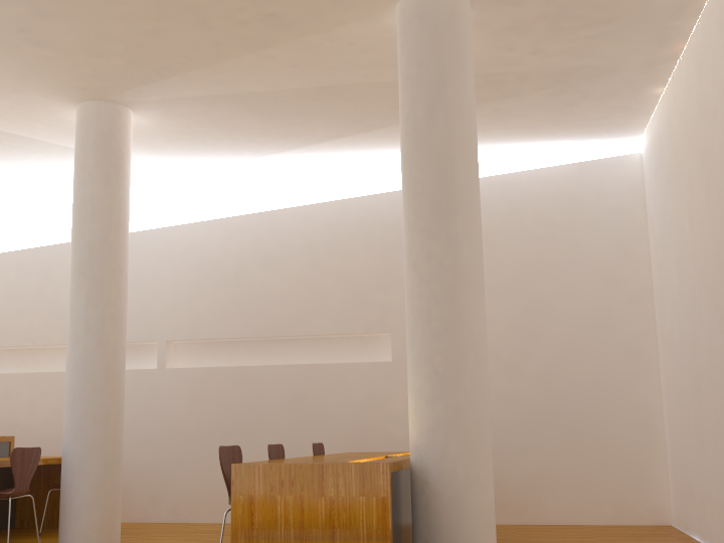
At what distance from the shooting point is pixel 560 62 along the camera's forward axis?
19.8 ft

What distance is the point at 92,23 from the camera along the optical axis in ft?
17.9

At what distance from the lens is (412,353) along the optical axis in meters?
4.69

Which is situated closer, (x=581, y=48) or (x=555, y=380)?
(x=581, y=48)

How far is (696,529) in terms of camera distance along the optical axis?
6.31m

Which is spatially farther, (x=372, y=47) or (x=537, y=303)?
(x=537, y=303)

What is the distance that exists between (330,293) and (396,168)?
4.35 feet

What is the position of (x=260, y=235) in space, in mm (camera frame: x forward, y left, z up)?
(8284, 943, 333)

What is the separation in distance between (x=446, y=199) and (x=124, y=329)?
2976mm

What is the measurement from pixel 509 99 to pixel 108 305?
10.9 feet

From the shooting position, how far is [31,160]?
812 centimetres

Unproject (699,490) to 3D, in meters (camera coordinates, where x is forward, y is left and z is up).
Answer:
(6.13, -2.28, -1.48)

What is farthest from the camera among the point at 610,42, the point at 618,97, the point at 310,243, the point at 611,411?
the point at 310,243

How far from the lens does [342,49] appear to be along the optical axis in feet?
18.9

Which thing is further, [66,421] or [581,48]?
[66,421]

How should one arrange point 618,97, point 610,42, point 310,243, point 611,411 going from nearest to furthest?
point 610,42
point 618,97
point 611,411
point 310,243

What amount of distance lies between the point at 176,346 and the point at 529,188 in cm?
360

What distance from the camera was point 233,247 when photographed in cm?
831

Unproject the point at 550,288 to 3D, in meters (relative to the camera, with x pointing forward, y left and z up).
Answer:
(7.76, -1.62, -0.14)

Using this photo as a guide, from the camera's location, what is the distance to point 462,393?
4.55 meters

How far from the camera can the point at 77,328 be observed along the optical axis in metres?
6.38

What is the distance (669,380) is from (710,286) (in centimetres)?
181

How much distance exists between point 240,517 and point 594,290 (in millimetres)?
4455
